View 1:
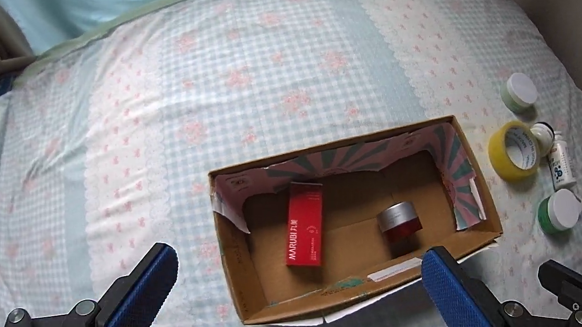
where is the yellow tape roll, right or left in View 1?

Right.

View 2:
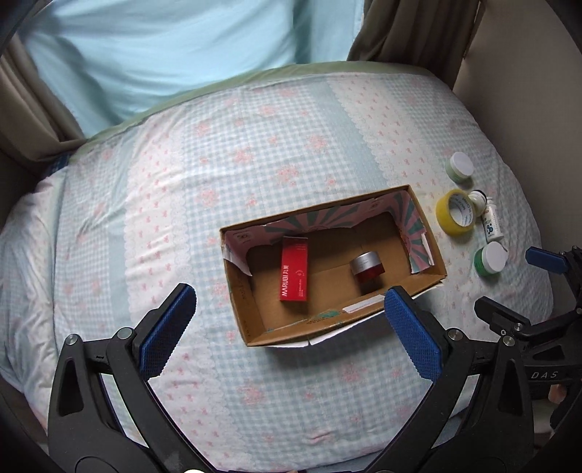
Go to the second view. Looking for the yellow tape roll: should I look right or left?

Right.

